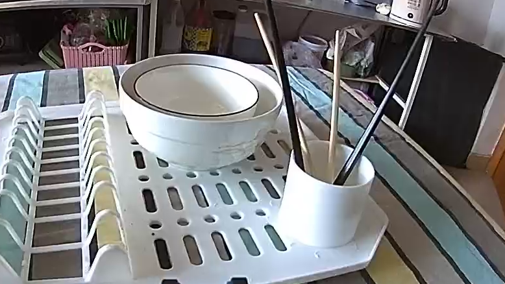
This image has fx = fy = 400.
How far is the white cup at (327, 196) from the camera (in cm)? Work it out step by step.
True span ≈ 6.4 cm
Endpoints: (284, 186), (364, 205)
Span in the image = sqrt((364 - 284)^2 + (205 - 186)^2) = 82 px
Distance = focal length * true span / span in the image = 400 * 6.4 / 82 = 31.2 cm
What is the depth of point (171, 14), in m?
1.44
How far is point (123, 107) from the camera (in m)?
0.35
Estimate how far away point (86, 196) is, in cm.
32.7
